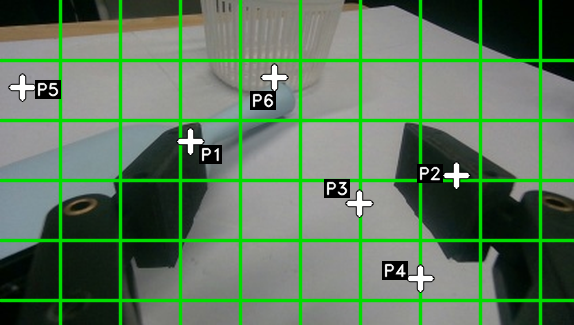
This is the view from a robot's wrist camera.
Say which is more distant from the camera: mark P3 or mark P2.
mark P3
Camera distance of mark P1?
about 94 mm
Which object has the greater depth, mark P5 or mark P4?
mark P5
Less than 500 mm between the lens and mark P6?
yes
